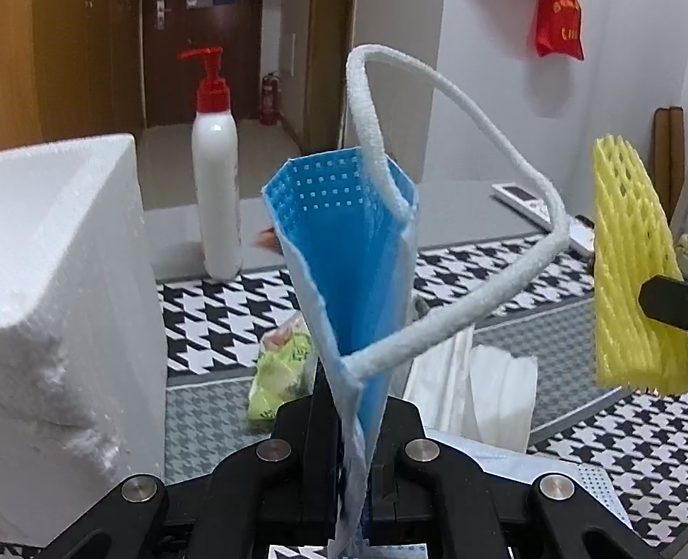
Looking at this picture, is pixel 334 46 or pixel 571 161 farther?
pixel 334 46

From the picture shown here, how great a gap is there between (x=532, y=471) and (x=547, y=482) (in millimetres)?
71

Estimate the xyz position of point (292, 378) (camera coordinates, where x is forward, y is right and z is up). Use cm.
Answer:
(25.3, -3.1, -5.9)

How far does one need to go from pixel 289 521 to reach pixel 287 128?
11.576 feet

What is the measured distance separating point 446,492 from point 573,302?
0.379 metres

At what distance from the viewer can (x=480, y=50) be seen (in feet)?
4.117

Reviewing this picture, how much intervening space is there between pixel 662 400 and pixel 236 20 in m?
3.850

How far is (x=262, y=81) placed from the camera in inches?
136.14

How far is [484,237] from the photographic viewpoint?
484 millimetres

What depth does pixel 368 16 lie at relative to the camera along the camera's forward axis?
166.1 centimetres

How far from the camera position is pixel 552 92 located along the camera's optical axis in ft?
4.685

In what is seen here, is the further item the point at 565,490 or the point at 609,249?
the point at 609,249

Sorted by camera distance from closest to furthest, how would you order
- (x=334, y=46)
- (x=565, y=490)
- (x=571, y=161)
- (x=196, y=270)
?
(x=565, y=490)
(x=196, y=270)
(x=571, y=161)
(x=334, y=46)

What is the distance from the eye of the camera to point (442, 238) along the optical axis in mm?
477

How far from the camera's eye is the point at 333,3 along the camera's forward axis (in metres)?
2.328

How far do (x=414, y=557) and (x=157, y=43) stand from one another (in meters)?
3.906

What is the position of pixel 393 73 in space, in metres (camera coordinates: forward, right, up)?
(1.547, 0.194, 0.794)

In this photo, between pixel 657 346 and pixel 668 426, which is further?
pixel 668 426

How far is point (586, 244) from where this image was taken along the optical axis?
0.455 meters

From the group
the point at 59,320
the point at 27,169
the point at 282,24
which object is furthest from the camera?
the point at 282,24

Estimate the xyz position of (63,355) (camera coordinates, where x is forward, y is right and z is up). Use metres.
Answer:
(0.109, -0.083, -0.024)

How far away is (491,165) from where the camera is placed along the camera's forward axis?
59.94 inches

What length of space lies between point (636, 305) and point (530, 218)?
403 millimetres
